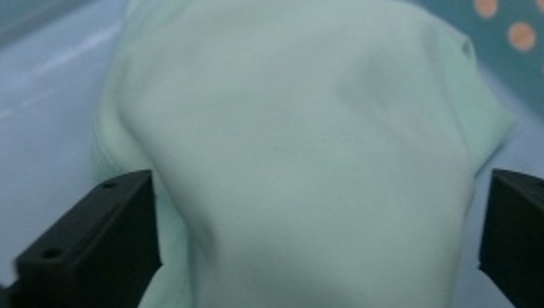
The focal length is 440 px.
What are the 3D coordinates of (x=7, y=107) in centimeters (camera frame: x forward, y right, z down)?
(15.1, -9.1, -1.6)

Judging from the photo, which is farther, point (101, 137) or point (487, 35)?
point (487, 35)

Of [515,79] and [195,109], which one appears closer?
[195,109]

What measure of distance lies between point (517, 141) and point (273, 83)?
0.10m

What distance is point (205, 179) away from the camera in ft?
0.25

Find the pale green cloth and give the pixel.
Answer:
(301, 153)

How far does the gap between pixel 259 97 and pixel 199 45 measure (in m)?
0.02

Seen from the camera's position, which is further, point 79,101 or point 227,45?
point 79,101

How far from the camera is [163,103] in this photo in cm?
9.0

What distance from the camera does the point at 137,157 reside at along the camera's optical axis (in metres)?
0.09

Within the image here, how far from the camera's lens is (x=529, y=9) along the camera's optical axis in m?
0.12

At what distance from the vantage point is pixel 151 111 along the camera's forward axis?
3.54 inches

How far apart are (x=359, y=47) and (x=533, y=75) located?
8.0 centimetres

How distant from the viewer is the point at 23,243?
0.436 ft

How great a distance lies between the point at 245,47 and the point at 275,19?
0.01 metres

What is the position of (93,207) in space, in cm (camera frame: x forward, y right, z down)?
(7.6, -3.1, 0.9)

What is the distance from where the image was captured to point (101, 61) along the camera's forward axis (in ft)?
0.51

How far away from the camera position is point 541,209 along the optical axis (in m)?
0.07
